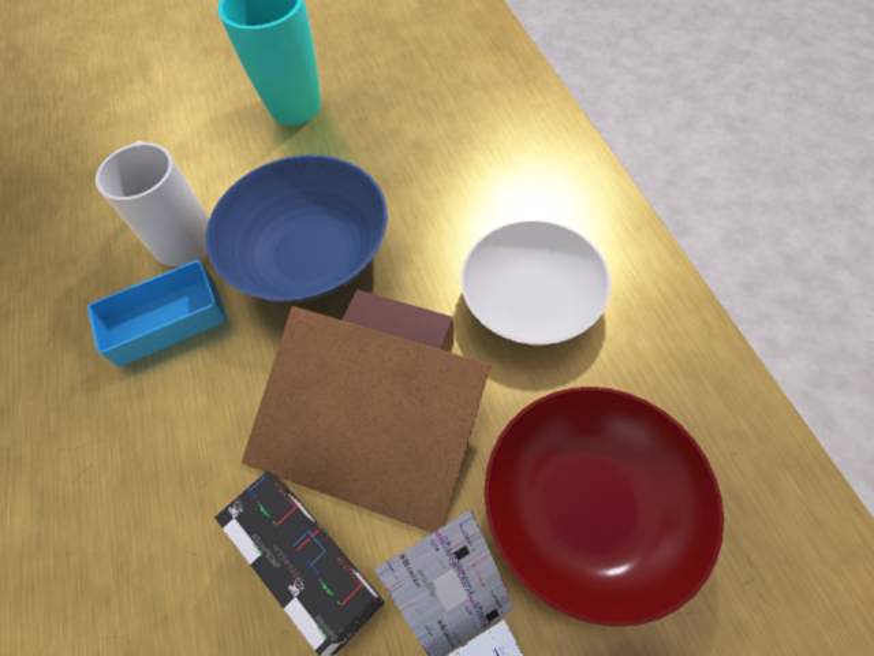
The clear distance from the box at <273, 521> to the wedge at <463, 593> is 1.1 centimeters.
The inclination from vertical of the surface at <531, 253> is 60°.
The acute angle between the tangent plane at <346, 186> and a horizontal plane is 55°.
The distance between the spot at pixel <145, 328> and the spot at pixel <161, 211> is 11.3 centimeters.
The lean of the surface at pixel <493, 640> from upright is 90°.
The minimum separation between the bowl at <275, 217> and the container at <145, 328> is 1.9 centimeters.
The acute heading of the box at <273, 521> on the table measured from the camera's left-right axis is 46°.
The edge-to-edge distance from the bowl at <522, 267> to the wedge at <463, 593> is 15.5 centimeters.
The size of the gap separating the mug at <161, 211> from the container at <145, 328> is 2.5 centimeters.
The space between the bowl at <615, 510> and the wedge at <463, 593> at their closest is 0.7 centimeters.
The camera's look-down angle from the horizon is 61°.
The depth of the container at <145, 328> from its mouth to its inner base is 2.7 centimeters.
